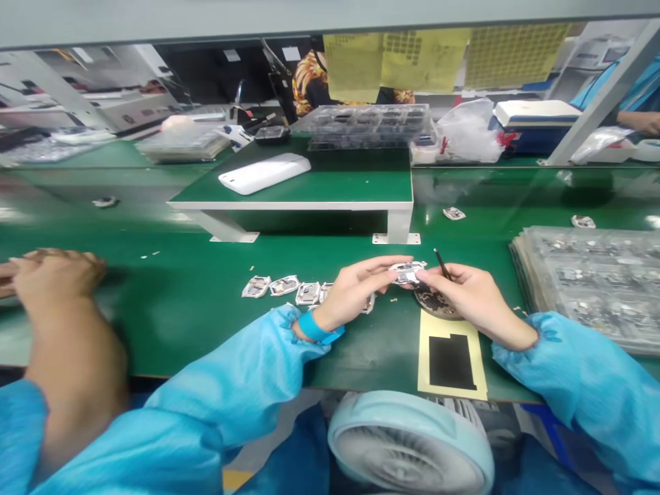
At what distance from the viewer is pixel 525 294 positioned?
28.1 centimetres

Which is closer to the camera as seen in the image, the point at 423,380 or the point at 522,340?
the point at 522,340

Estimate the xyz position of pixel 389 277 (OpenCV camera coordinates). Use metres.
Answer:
(0.070, 0.047, 0.244)

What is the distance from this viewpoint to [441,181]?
68.9 centimetres

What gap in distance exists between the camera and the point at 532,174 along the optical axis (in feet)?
1.889

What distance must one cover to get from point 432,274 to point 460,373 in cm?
17.5

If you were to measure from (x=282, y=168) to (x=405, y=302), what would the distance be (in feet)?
1.209

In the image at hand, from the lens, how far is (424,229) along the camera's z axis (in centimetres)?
87.3

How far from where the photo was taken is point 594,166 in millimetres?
501

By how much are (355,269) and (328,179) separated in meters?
0.236

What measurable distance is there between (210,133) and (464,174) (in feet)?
3.120

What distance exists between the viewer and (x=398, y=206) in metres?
0.324

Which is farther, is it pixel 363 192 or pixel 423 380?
pixel 363 192

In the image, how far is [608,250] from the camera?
24.9cm

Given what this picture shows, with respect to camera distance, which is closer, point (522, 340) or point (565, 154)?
point (522, 340)

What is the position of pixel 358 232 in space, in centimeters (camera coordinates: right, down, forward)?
(6.9, -4.7, 50.3)

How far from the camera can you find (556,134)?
51.2 centimetres

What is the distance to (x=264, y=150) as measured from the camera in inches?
22.51

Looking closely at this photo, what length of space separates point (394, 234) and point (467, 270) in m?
0.174

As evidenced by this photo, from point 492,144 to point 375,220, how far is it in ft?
1.709

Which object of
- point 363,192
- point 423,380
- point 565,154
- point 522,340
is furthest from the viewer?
point 565,154

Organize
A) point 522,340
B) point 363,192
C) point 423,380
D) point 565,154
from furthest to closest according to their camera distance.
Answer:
point 565,154
point 363,192
point 423,380
point 522,340

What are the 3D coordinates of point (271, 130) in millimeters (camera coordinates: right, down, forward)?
(-142, -391, 587)
